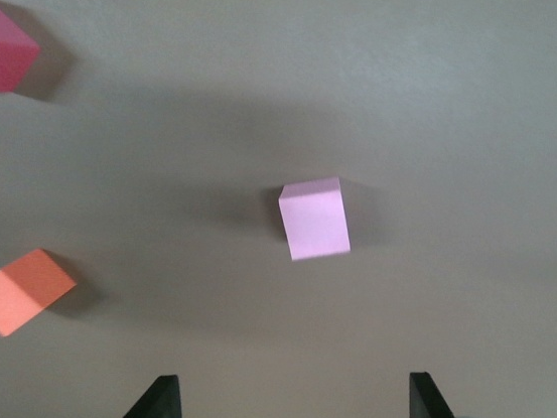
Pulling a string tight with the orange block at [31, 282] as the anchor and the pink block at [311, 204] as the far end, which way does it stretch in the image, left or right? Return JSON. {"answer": "right"}
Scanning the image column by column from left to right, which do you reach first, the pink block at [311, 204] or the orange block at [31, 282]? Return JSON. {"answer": "the orange block"}
